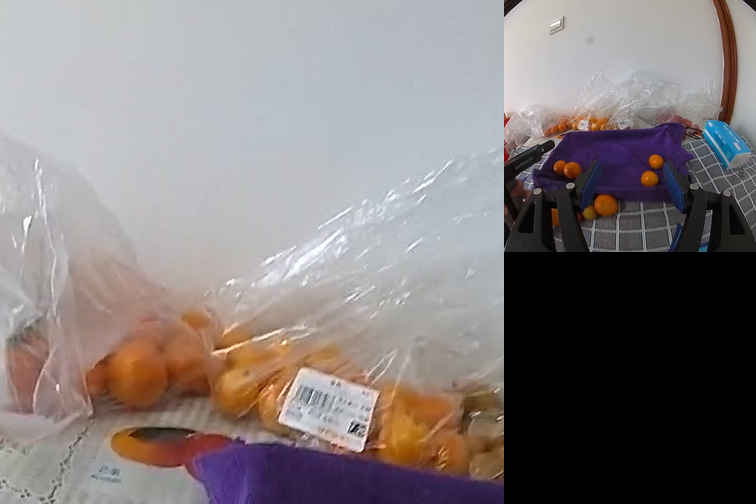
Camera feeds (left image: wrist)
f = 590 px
Camera distance of the surface at <271, 368>? (Unit: cm) No need to be exact.
=> 36
Does the camera see the surface at <449, 433> from a shorter distance than the surface at <331, 153>? Return a boolean.
=> true
Is the surface at <343, 135> set back farther from the camera than the surface at <169, 438>? Return a boolean.
=> true
What's the camera depth reading for the surface at <327, 95>? (Unit: cm) No need to be exact.
=> 41
I want to know how far the surface at <386, 258> is from the camera. (Unit: cm) No need to be exact.
=> 35
I'm wondering how far the surface at <327, 95> is from the surface at <271, 368>. (Unit: cm) No need to be exact.
=> 19
